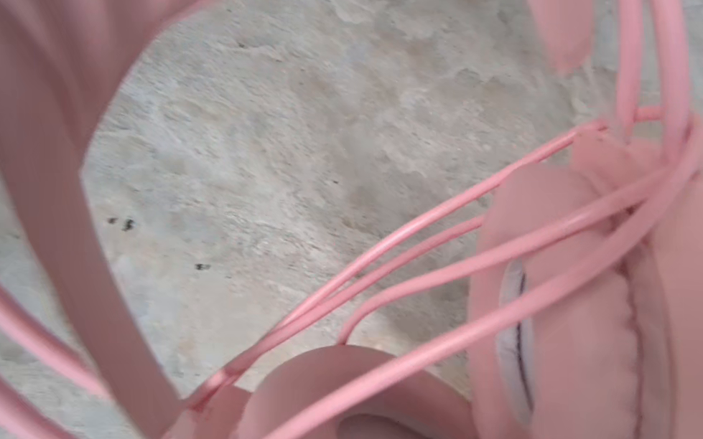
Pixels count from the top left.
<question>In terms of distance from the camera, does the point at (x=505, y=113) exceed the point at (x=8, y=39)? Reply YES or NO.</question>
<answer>YES</answer>
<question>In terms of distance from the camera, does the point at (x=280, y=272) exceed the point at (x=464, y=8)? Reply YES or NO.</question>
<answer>NO</answer>
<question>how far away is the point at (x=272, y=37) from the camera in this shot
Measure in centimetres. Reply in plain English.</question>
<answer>Along the camera's viewing axis, the point at (x=272, y=37) is 35.9 centimeters out.</answer>
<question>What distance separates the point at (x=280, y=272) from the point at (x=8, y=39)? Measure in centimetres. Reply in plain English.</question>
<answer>The estimated distance from the point at (x=8, y=39) to the point at (x=280, y=272) is 21.1 centimeters.</answer>
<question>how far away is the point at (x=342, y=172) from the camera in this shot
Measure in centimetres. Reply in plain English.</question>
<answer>The point at (x=342, y=172) has a depth from the camera of 33.3 centimeters.</answer>
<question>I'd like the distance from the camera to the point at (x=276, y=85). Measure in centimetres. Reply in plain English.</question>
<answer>Measured from the camera, the point at (x=276, y=85) is 34.8 centimeters away.</answer>
